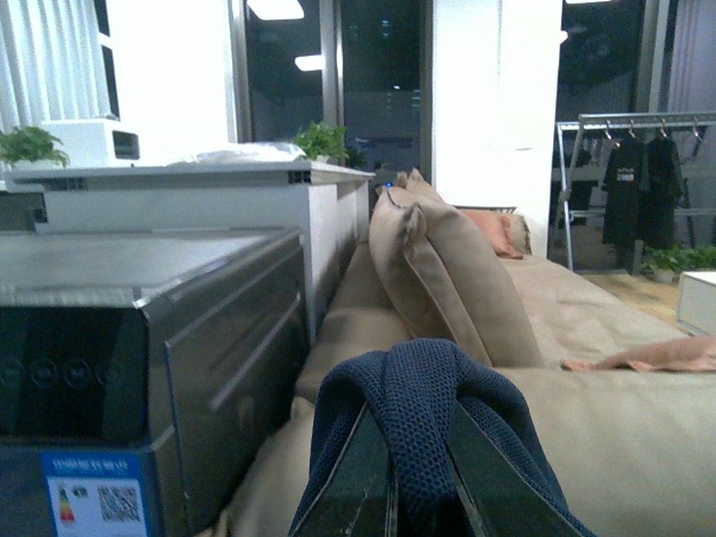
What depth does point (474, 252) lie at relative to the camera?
2.126 ft

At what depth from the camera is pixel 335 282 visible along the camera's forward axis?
1078mm

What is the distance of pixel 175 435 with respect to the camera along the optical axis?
326 mm

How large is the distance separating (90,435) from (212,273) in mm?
161

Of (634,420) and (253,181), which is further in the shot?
(253,181)

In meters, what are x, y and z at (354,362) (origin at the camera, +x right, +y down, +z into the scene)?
(-0.001, 0.019, 0.091)

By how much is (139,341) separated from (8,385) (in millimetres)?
96

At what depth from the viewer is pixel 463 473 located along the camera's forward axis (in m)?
0.065

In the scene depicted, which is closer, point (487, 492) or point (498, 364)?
point (487, 492)

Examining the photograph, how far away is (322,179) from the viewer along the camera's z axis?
93.5cm

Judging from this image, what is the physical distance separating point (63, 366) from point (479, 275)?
0.510 m

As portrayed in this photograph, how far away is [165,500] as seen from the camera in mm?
312

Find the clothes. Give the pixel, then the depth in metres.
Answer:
[419, 395], 0.082 metres

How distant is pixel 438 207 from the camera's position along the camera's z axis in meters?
0.629

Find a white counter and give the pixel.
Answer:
(198, 190)

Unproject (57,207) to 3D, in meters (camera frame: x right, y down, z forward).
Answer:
(-0.585, -0.119, 0.875)

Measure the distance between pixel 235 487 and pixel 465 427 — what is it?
1.359ft

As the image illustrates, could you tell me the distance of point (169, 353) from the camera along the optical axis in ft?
1.044

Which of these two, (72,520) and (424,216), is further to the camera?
(424,216)
